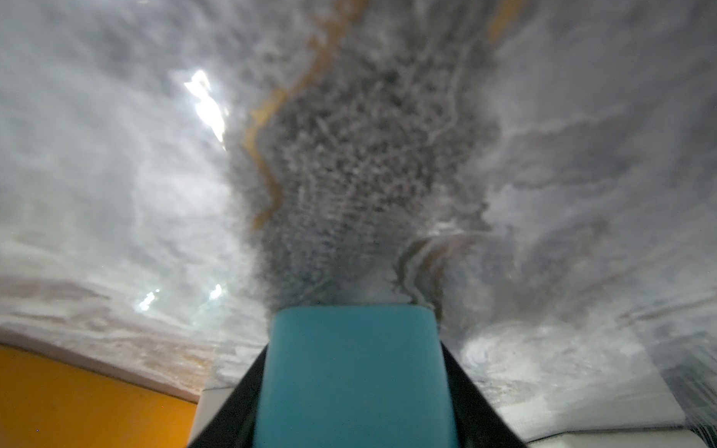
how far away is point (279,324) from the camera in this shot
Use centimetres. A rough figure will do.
7 cm
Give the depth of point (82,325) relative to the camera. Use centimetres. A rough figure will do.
9 cm
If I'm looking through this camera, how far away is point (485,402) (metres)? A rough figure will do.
0.07 m
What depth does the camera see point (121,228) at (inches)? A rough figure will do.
2 in
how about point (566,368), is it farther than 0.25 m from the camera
no
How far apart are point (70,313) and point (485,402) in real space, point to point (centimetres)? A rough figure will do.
13 cm
